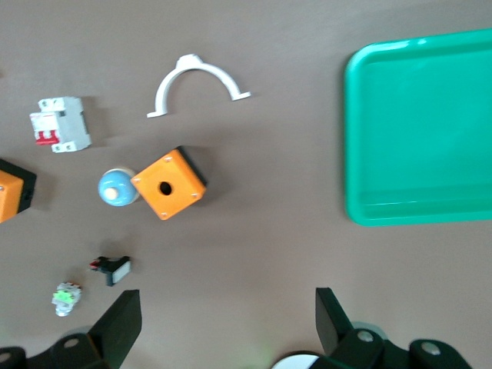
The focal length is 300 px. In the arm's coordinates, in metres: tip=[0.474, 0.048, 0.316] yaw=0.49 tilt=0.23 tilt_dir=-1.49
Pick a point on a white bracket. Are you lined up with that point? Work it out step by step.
White bracket: at (190, 61)
Where the gripper would land: (257, 157)
Error right in the image ≈ -0.096 m
Error up in the image ≈ 0.142 m
Image right, in the arm's axes = (cos(yaw), sin(yaw)) = (cos(0.49), sin(0.49)) = (0.882, 0.471)
Image up, in the arm's axes = (-sin(yaw), cos(yaw)) = (-0.471, 0.882)
Move = error right × image right + error up × image up = -0.096 × (0.882, 0.471) + 0.142 × (-0.471, 0.882) = (-0.152, 0.080) m
Goal = tip + move = (0.474, 0.048) + (-0.152, 0.080) = (0.322, 0.128) m
Distance to move = √((-0.152)² + 0.080²) = 0.172 m
Lined up (within 0.02 m)? 0.172 ≥ 0.02, so no
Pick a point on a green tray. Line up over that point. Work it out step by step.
Green tray: at (419, 92)
Where the gripper would land: (257, 157)
Error right in the image ≈ 0.231 m
Error up in the image ≈ 0.099 m
Image right, in the arm's axes = (cos(yaw), sin(yaw)) = (cos(0.49), sin(0.49)) = (0.882, 0.471)
Image up, in the arm's axes = (-sin(yaw), cos(yaw)) = (-0.471, 0.882)
Move = error right × image right + error up × image up = 0.231 × (0.882, 0.471) + 0.099 × (-0.471, 0.882) = (0.157, 0.196) m
Goal = tip + move = (0.474, 0.048) + (0.157, 0.196) = (0.631, 0.244) m
Distance to move = √(0.157² + 0.196²) = 0.251 m
Lined up before the move (within 0.02 m)? 0.251 ≥ 0.02, so no
